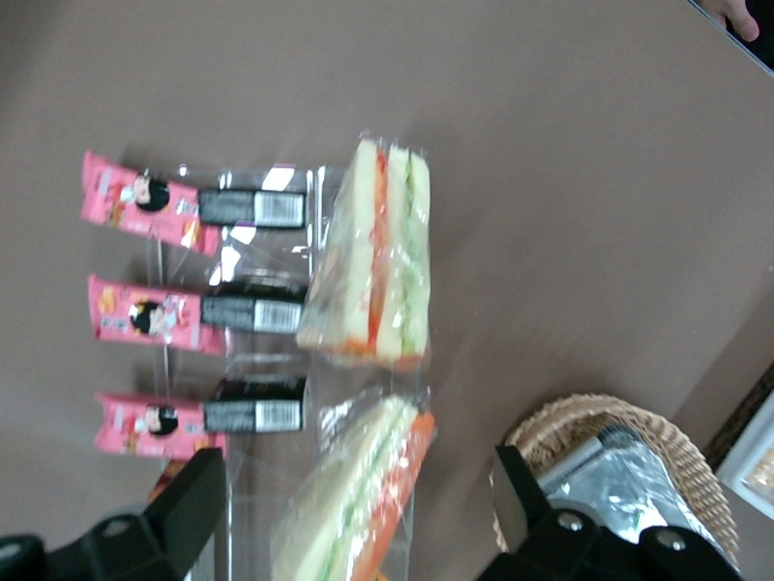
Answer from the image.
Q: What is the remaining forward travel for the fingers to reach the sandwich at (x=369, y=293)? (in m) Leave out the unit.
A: 0.085
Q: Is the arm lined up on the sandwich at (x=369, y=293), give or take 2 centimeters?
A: No
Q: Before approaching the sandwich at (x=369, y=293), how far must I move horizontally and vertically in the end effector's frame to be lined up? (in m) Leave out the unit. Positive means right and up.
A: (-0.002, 0.042)
